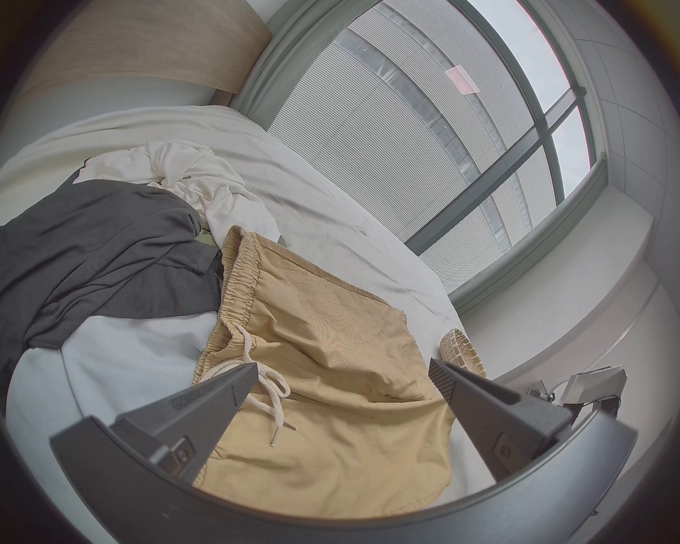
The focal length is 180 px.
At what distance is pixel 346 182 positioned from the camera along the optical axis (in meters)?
1.15

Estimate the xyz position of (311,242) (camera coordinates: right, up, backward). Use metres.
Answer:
(-0.065, 0.070, -0.420)

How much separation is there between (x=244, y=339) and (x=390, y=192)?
1.30 meters

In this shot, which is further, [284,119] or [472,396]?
[284,119]

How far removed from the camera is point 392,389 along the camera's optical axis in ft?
0.79

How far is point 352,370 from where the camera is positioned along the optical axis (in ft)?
0.70

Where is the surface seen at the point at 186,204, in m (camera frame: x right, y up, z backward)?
(-0.194, 0.086, -0.183)

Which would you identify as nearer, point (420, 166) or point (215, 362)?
point (215, 362)

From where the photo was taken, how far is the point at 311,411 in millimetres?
179

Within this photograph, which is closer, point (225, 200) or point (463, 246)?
point (225, 200)

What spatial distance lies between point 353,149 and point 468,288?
154.9 cm

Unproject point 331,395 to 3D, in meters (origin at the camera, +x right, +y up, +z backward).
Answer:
(-0.009, -0.147, -0.192)

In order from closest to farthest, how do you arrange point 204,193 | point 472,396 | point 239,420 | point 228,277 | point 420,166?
point 472,396 < point 239,420 < point 228,277 < point 204,193 < point 420,166

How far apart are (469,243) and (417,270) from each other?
2.477ft

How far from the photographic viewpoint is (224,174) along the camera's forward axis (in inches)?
9.87

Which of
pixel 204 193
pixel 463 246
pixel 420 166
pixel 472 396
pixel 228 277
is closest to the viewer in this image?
pixel 472 396

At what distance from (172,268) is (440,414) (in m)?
0.49

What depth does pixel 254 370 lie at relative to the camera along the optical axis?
8.5 centimetres

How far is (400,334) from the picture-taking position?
0.42 meters

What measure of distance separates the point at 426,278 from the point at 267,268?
1.08m

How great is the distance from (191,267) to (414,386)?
396 millimetres

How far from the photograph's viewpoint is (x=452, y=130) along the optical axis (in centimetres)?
91.4

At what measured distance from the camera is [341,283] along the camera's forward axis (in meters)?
0.39
